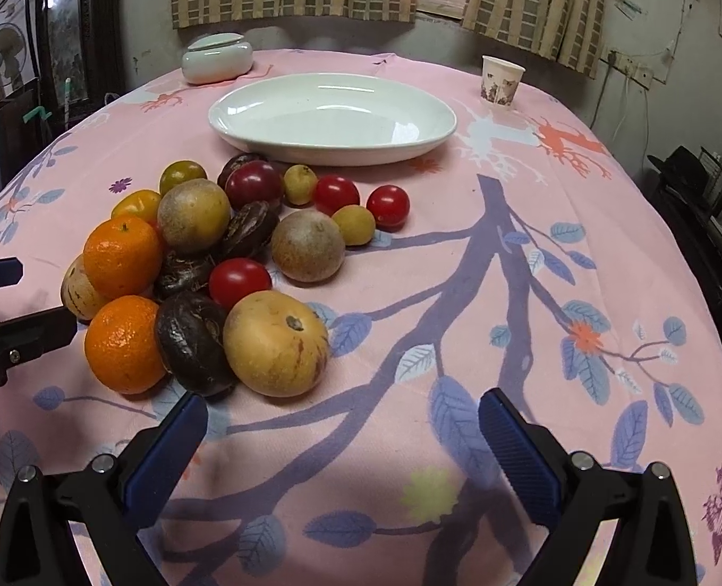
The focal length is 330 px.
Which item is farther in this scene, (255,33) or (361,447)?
(255,33)

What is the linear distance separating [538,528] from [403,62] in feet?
2.40

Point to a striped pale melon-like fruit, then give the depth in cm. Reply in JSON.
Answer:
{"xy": [275, 344], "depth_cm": 11.6}

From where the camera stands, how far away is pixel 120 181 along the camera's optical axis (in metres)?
0.24

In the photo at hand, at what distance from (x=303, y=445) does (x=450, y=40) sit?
1.22 meters

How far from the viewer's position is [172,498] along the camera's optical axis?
9.8 cm

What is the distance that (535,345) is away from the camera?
0.542ft

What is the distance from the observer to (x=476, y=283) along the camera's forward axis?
192 mm

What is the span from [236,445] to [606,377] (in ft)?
0.67

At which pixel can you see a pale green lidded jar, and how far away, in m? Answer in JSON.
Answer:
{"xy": [217, 58], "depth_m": 0.422}

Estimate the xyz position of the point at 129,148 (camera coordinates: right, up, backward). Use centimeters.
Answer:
(-27.0, 17.3, -28.6)

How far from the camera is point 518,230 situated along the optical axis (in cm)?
23.2

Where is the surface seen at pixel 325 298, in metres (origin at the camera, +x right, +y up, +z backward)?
(-0.019, -0.003, -0.176)

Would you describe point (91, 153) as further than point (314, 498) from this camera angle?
Yes

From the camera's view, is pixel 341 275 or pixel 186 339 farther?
pixel 341 275

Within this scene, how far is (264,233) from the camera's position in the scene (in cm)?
17.1

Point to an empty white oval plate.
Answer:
(253,137)

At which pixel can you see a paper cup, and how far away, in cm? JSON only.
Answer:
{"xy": [501, 81], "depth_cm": 40.0}

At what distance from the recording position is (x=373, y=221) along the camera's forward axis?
196mm

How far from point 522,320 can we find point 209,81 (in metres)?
0.60

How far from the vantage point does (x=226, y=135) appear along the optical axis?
9.11 inches
